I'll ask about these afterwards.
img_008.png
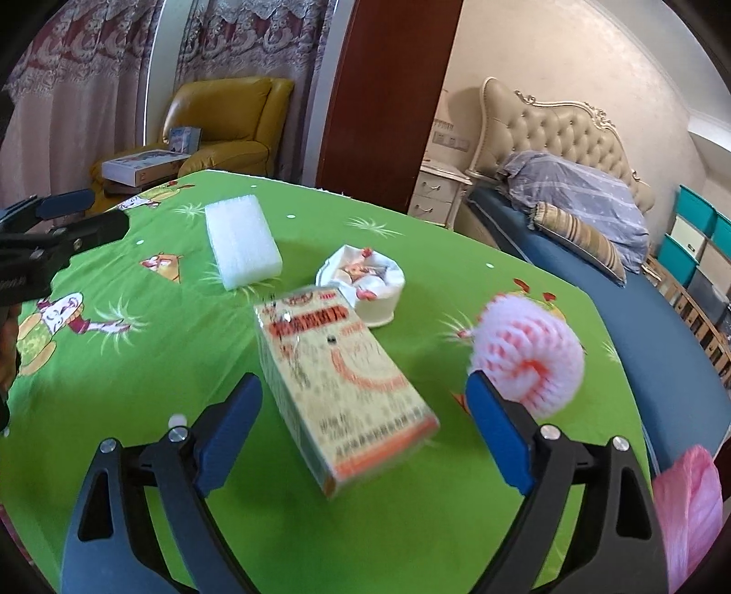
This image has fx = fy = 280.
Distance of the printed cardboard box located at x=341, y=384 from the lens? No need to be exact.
12 cm
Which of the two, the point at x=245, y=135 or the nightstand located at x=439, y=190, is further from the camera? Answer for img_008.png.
the nightstand located at x=439, y=190
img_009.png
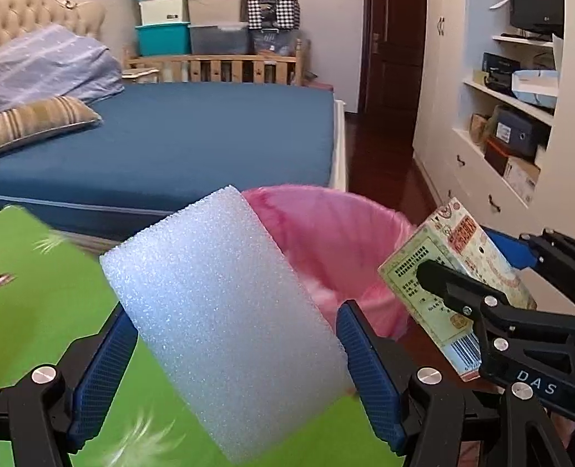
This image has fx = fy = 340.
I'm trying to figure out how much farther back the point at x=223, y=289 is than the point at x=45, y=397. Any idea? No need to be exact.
4 cm
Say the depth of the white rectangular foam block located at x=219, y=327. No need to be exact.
10 cm
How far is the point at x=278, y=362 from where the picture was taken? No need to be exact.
10 cm
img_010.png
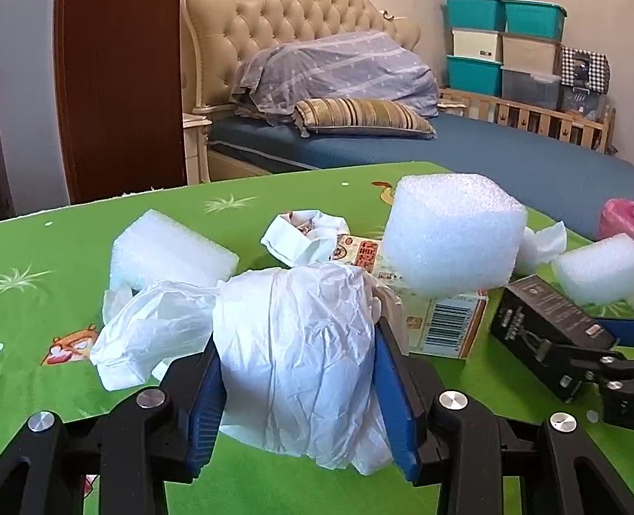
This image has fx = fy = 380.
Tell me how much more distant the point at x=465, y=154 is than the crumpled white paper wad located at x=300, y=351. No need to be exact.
119 cm
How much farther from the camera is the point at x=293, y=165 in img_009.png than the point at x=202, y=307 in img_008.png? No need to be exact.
73 cm
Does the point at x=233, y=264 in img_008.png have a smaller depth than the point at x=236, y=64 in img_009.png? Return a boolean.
true
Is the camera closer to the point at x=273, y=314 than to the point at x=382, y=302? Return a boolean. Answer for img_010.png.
true
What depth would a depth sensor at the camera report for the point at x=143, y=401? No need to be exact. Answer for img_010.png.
7 cm
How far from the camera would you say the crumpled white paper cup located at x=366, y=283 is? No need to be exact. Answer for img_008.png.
21 cm
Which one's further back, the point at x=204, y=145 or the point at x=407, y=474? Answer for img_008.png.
the point at x=204, y=145
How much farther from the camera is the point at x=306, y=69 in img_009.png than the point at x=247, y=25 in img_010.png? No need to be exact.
144 cm
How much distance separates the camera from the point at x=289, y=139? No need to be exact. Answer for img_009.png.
112 cm
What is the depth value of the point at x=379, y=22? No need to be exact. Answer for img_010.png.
243 cm
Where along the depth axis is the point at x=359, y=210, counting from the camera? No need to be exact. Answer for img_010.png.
44 cm
